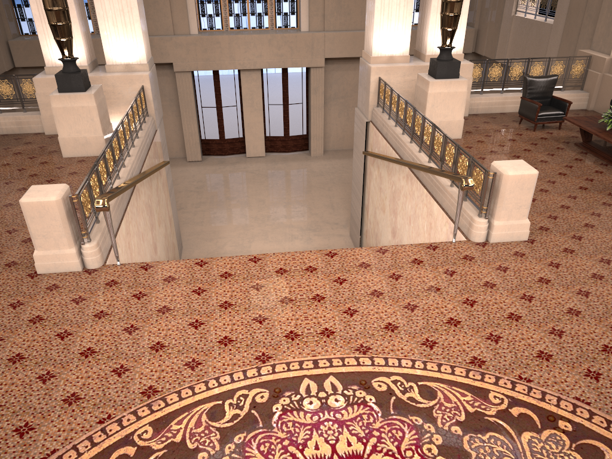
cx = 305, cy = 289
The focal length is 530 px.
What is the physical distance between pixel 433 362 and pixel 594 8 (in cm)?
1034

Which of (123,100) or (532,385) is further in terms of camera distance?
(123,100)

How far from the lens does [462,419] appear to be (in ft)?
12.2

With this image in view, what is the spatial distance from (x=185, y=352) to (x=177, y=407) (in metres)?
0.61

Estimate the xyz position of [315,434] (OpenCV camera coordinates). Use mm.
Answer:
(64, 998, 3627)

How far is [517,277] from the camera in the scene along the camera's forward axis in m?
5.29

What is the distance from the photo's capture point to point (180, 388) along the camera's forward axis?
13.2ft

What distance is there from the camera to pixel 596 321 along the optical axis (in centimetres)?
466

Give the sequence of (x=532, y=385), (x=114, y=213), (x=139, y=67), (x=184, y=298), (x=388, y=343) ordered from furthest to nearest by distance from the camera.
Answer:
(x=139, y=67) → (x=114, y=213) → (x=184, y=298) → (x=388, y=343) → (x=532, y=385)

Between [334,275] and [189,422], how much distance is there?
226 centimetres

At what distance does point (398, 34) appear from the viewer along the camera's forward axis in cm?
958

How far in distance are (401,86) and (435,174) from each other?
4373 millimetres

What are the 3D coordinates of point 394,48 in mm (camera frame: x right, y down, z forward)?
(1632, -4448, 9684)

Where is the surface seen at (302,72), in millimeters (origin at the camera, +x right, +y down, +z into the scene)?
(-120, -6734, 16270)

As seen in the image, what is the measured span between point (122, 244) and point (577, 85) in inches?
374

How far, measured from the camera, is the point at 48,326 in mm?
4684

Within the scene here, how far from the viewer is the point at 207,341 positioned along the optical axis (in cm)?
448

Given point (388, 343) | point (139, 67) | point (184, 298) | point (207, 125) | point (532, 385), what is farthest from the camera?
point (207, 125)

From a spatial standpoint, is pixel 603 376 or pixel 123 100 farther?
pixel 123 100

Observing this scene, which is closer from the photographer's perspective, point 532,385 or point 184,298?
point 532,385

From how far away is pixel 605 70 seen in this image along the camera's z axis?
10153 millimetres

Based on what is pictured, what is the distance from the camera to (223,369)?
165 inches

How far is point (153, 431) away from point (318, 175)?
1304 cm
